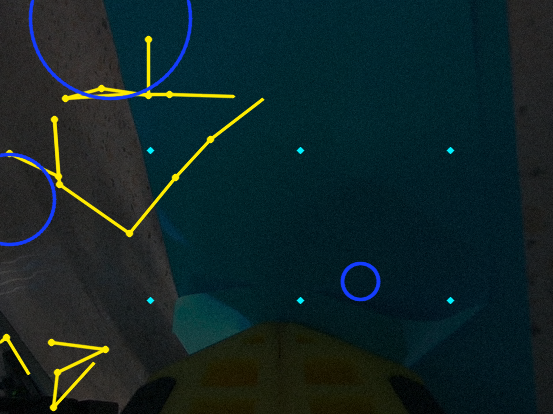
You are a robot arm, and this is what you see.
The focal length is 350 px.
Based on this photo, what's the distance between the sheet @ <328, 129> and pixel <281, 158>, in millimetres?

15 mm

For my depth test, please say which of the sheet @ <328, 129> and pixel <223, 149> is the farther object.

Pixel <223, 149>

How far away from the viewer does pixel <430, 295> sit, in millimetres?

65 mm

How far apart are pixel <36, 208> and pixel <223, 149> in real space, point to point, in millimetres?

202 mm

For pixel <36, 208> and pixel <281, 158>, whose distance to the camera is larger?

Pixel <36, 208>

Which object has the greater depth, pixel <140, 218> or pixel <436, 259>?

Pixel <140, 218>

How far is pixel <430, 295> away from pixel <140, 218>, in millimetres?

110 mm

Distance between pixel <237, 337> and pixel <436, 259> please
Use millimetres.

47 mm

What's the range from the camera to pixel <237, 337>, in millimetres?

80 mm

